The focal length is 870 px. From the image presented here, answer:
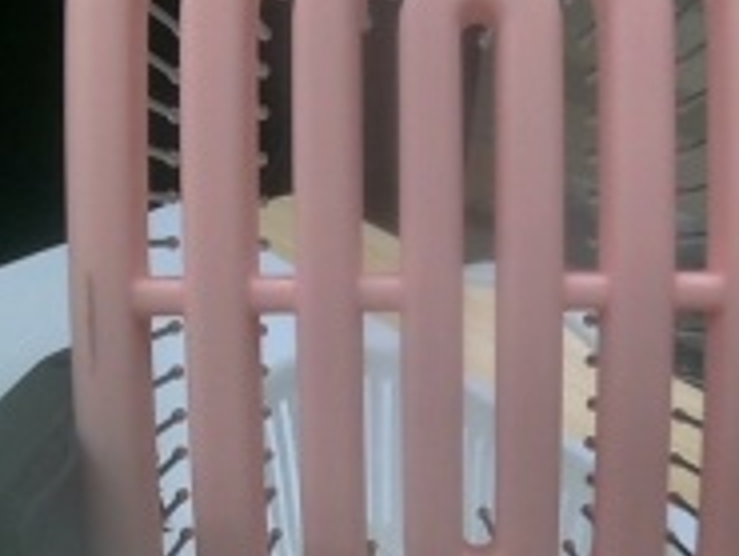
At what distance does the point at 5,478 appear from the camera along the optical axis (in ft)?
0.23

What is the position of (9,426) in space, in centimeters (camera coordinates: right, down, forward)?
(-3.2, 1.3, 7.7)

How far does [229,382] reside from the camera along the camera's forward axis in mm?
74

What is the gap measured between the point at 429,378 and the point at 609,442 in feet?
0.05

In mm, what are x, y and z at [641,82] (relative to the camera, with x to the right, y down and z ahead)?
(22, -16, 70)

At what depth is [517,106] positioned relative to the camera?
0.07 m

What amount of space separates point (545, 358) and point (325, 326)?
0.72 inches

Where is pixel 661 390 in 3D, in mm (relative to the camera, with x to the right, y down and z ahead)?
(24, 9, 71)

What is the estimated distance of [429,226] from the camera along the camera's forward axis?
0.231 ft

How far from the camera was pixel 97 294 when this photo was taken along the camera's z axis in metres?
0.07

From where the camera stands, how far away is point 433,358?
7.0 centimetres

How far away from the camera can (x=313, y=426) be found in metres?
0.07

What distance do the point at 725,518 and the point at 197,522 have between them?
0.148 ft

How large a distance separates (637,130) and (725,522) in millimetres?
34

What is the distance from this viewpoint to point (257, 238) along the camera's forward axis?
7.5cm

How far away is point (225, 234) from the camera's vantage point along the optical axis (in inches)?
2.88

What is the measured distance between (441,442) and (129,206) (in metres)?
0.03
